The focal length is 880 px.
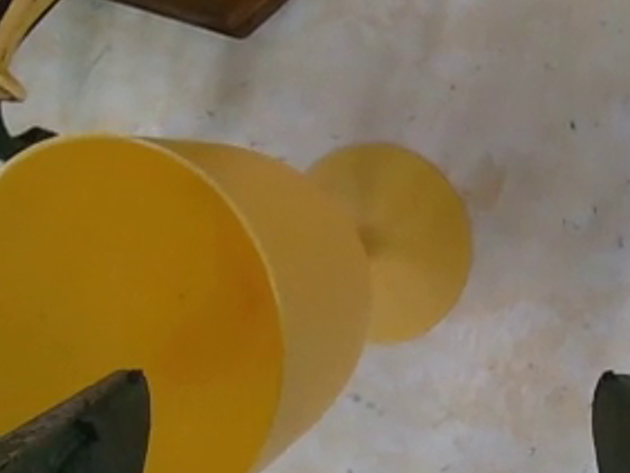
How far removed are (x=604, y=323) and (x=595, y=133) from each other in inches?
2.62

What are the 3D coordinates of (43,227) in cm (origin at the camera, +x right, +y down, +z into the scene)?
(-5.6, -0.2, 18.7)

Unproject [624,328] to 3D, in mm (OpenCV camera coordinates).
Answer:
(108, 32, 298)

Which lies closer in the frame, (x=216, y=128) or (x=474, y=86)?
(x=474, y=86)

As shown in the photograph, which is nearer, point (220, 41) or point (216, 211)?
point (216, 211)

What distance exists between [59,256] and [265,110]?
16.6 centimetres

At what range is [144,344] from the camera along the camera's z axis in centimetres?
18.2

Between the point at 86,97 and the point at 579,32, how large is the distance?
0.658ft

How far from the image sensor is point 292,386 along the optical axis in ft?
0.56

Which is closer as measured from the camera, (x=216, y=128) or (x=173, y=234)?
(x=173, y=234)

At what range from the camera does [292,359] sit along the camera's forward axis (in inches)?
6.58

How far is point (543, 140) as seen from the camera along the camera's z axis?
302mm

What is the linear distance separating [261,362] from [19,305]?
0.06 m

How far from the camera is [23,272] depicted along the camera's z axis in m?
0.19

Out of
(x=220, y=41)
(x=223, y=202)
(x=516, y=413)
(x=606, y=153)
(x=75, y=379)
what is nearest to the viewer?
(x=223, y=202)

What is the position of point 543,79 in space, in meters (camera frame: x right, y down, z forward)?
(0.079, -0.054, 0.299)

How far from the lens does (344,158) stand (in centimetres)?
33.0

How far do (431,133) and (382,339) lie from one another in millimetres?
80

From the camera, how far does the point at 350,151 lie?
32.9 cm

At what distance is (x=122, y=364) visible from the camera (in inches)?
7.31

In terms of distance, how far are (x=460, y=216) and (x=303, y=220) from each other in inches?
5.43

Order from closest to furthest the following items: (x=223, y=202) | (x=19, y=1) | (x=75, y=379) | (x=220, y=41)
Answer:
1. (x=223, y=202)
2. (x=75, y=379)
3. (x=19, y=1)
4. (x=220, y=41)

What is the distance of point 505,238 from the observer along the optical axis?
311 millimetres
